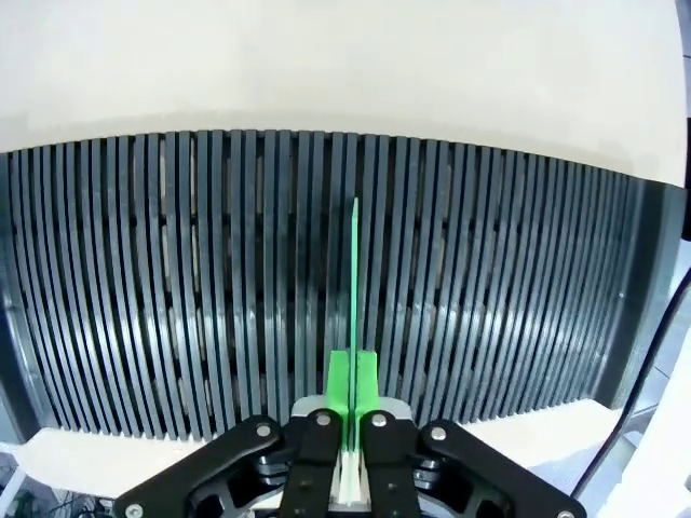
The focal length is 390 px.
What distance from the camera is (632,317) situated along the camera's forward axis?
0.227m

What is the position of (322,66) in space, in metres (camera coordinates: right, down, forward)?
(-0.012, -0.107, 0.183)

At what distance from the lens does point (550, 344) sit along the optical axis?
235 mm

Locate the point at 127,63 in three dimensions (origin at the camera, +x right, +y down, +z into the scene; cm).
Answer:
(-11.7, -11.1, 16.3)

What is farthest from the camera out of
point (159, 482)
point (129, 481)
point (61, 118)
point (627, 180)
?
point (129, 481)

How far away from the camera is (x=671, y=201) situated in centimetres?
19.6

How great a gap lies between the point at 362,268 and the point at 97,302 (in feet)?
0.469

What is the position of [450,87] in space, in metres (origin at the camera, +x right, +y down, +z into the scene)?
(0.060, -0.103, 0.197)

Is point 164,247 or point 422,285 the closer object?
point 164,247

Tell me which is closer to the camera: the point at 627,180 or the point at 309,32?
the point at 309,32

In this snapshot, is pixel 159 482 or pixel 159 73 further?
pixel 159 73

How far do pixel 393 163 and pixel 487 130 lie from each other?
70 mm

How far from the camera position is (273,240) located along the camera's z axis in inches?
7.25

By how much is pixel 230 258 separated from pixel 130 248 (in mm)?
52

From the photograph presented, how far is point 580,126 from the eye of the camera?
21.7 centimetres

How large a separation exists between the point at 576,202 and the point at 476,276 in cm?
8.2

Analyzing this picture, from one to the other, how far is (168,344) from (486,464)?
167 mm

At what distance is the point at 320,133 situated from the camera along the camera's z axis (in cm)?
17.5

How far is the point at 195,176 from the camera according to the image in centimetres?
17.3

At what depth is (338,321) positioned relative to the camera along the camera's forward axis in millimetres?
204

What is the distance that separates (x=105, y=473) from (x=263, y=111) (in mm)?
283

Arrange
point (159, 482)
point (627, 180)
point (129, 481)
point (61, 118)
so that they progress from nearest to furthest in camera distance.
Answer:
1. point (159, 482)
2. point (61, 118)
3. point (627, 180)
4. point (129, 481)

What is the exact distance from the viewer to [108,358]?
18.5cm
